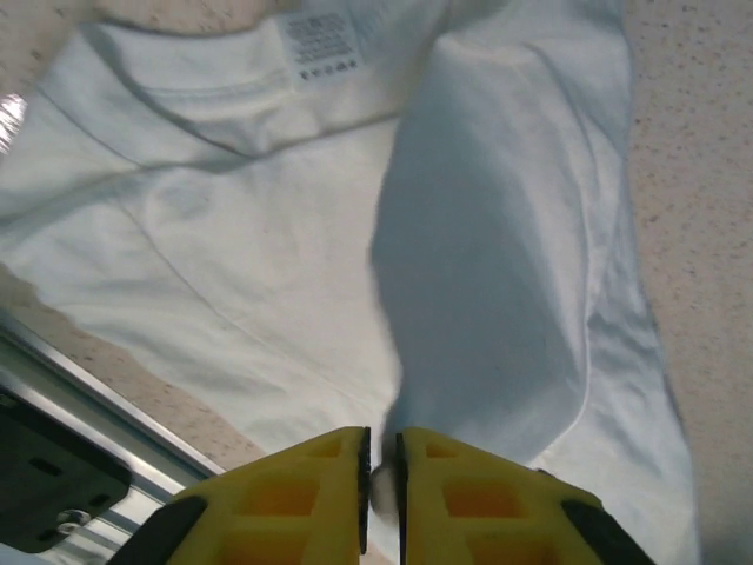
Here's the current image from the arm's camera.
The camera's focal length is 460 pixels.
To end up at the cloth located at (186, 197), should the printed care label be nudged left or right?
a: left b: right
a
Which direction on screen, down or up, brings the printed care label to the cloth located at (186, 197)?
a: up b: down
b
